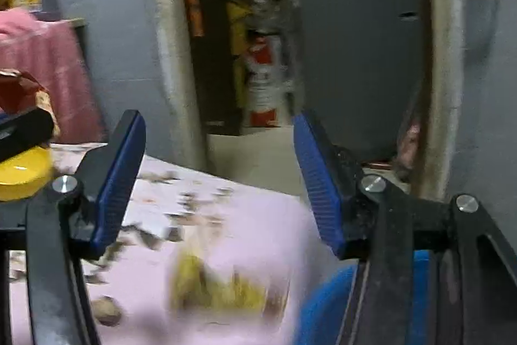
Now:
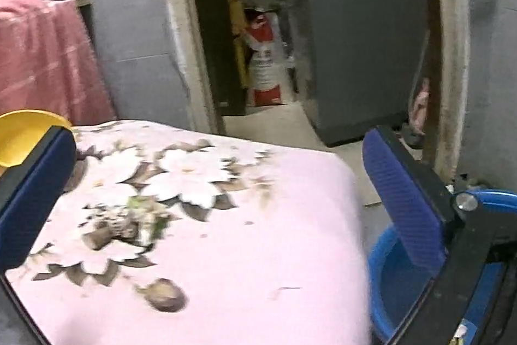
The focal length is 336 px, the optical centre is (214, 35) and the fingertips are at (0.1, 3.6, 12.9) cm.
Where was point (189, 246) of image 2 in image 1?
[138, 270]
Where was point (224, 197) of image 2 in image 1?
[177, 230]
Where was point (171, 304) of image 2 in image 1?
[110, 320]
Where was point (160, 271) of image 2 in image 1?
[108, 290]
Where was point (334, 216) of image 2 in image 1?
[276, 260]
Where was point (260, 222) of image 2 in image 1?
[205, 257]
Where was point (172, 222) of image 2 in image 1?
[127, 247]
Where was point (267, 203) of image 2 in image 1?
[215, 240]
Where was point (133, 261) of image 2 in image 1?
[88, 277]
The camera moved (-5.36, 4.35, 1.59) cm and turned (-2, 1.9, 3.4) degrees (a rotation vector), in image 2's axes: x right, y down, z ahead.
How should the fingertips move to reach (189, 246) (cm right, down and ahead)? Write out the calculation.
Match in image 1: (138, 270)
Lens distortion: too large to triangulate
Estimated depth ≈ 28.8 cm
Right of the camera ≈ -2.5 cm
Down from the camera ≈ 21.2 cm
From the fingertips = (right, down, depth) - fingertips = (-2.5, 21.2, 28.8) - (0.1, 3.6, 12.9) = (-2.6, 17.6, 15.9) cm
Between the fingers? no
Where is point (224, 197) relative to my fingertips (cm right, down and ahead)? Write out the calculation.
Match in image 1: (177, 230)
Lens distortion: too large to triangulate
Estimated depth ≈ 34.6 cm
Right of the camera ≈ 1.1 cm
Down from the camera ≈ 18.2 cm
From the fingertips = (right, down, depth) - fingertips = (1.1, 18.2, 34.6) - (0.1, 3.6, 12.9) = (1.0, 14.6, 21.7) cm
Between the fingers? no
